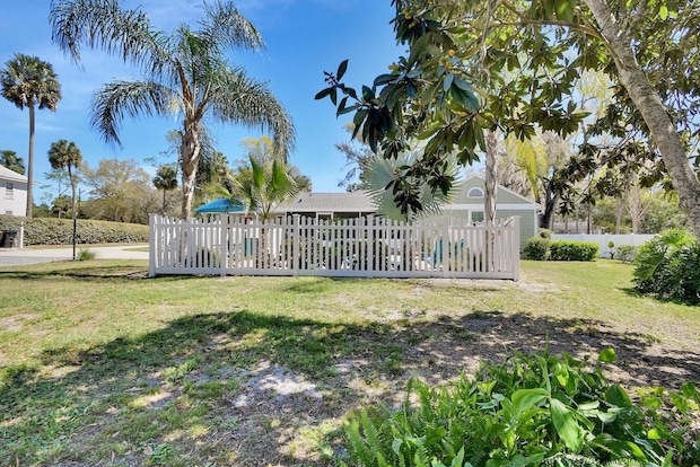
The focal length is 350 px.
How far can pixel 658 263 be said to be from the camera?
6.96 metres

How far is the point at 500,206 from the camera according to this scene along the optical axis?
17.4 meters

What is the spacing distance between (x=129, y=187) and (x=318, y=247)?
126ft

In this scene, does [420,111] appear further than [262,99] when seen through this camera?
No

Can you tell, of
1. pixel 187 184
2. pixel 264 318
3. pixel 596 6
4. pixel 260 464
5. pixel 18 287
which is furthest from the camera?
pixel 187 184

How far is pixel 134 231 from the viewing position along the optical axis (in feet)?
99.1

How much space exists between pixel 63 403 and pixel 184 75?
8854mm

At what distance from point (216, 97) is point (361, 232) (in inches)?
220

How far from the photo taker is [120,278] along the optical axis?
8.45 meters

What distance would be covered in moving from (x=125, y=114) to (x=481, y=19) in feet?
30.5

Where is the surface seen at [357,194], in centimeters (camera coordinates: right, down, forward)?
(44, -229, 2067)

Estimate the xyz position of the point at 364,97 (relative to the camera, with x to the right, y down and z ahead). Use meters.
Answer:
(0.08, -0.77, 1.99)

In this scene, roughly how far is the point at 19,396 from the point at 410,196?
367 centimetres

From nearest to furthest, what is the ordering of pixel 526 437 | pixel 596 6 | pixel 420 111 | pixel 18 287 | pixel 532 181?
pixel 526 437, pixel 596 6, pixel 420 111, pixel 18 287, pixel 532 181

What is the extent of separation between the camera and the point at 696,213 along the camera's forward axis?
2.05 metres

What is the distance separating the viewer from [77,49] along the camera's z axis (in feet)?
27.4

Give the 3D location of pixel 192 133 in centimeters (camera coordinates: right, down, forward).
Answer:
(-425, -270, 953)

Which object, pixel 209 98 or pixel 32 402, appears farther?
pixel 209 98

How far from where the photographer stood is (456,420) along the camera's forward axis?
4.67 ft

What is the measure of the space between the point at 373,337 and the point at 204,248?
6.10 metres

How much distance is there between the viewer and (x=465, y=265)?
844 centimetres

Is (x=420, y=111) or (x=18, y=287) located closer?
(x=420, y=111)

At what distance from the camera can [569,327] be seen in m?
4.60
